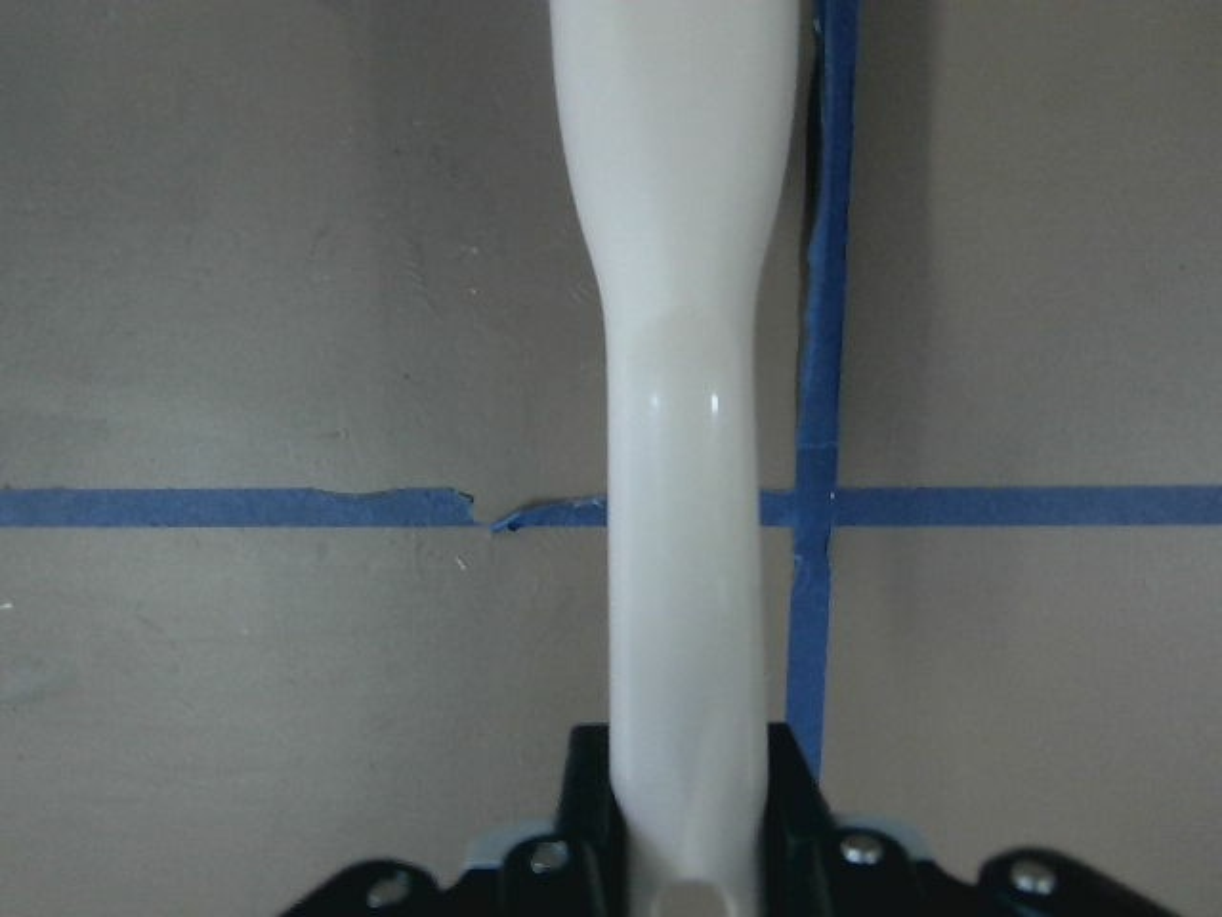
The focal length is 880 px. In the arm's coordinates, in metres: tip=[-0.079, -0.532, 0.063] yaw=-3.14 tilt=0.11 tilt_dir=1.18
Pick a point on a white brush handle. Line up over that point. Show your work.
White brush handle: at (673, 86)
Where the gripper would land: (674, 639)
Gap right in the picture: about -0.002 m
Gap up in the picture: about 0.118 m
Picture right, in the arm's axes = (cos(yaw), sin(yaw)) = (cos(-3.14), sin(-3.14)) = (-1.000, -0.002)
Picture up, in the arm's axes = (-sin(yaw), cos(yaw)) = (0.002, -1.000)
Move = gap right * picture right + gap up * picture up = -0.002 * (-1.000, -0.002) + 0.118 * (0.002, -1.000) = (0.002, -0.118) m
New position = tip + move = (-0.079, -0.532) + (0.002, -0.118) = (-0.077, -0.650) m
Distance to move = sqrt(0.002^2 + (-0.118)^2) = 0.118 m
Lined up to begin with (within 0.02 m)? 0.118 >= 0.02, so no
